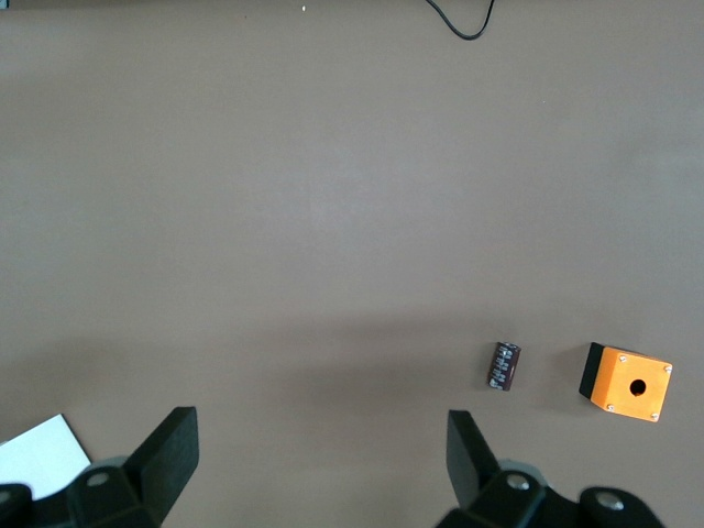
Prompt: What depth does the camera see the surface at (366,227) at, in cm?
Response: 59.3cm, roughly.

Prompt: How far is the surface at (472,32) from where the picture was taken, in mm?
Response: Depth: 576mm.

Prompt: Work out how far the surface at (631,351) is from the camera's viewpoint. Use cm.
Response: About 59.6cm.

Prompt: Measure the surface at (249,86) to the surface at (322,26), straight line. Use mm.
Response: approx 129mm

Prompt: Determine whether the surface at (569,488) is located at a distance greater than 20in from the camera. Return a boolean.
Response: True

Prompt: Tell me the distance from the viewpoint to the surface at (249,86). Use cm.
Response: Looks like 58.3cm.

